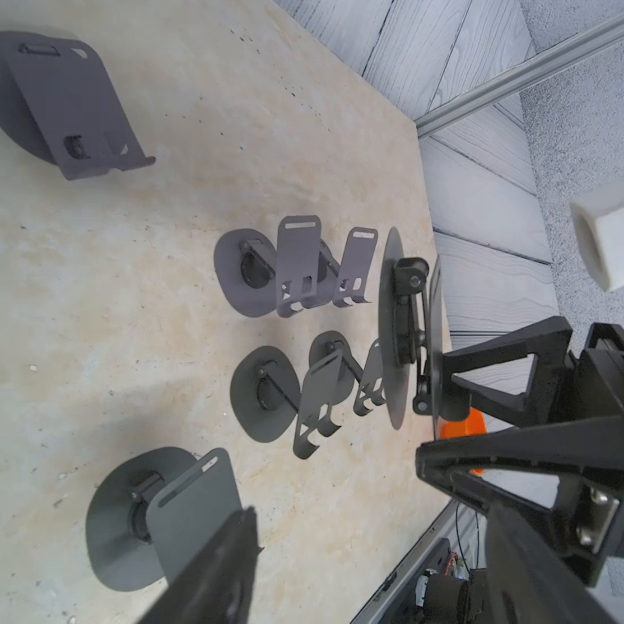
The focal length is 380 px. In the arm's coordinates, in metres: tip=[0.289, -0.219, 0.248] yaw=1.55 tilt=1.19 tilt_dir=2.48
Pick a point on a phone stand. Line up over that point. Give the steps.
Phone stand: pixel (395, 330)
Where the gripper would land: (31, 489)
Error right in the picture ~ 0.063 m
Error up in the picture ~ 0.068 m
Picture right, in the arm's axes = (cos(yaw), sin(yaw)) = (cos(1.55), sin(1.55)) = (0.021, 1.000)
Picture up, in the arm's axes = (-sin(yaw), cos(yaw)) = (-1.000, 0.021)
Move = error right * picture right + error up * picture up = 0.063 * (0.021, 1.000) + 0.068 * (-1.000, 0.021) = (-0.067, 0.064) m
Target = tip + move = (0.289, -0.219) + (-0.067, 0.064) = (0.222, -0.155) m
Distance to move = sqrt((-0.067)**2 + 0.064**2) = 0.093 m
Already lined up (within 0.02 m)? 0.093 >= 0.02, so no
